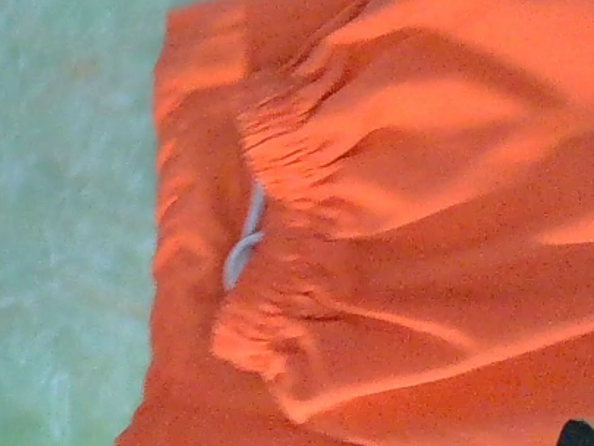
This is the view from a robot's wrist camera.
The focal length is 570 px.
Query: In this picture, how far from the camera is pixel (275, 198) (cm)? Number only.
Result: 28.8
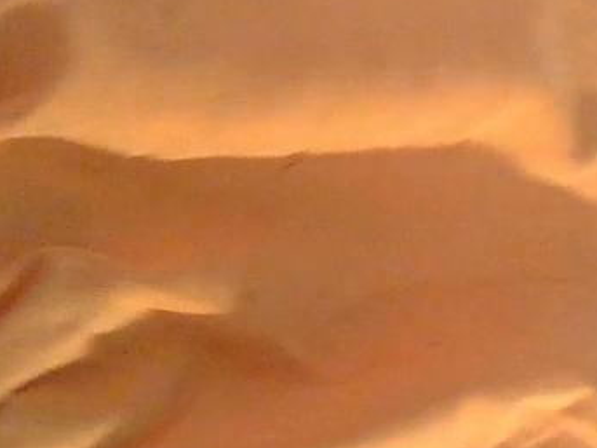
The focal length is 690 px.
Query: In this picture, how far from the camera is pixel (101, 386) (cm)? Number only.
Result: 10.8
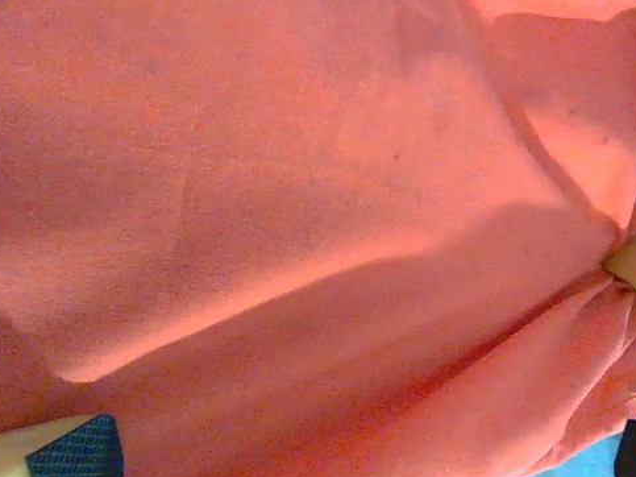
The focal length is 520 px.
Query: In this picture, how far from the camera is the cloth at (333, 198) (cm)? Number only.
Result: 13.8
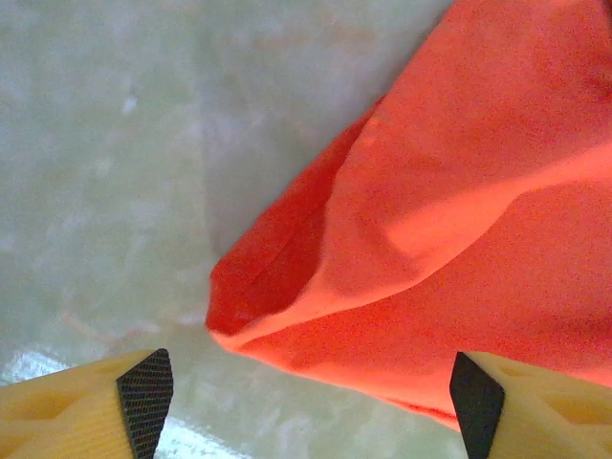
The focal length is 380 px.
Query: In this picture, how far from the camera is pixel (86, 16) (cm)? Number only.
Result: 17.9
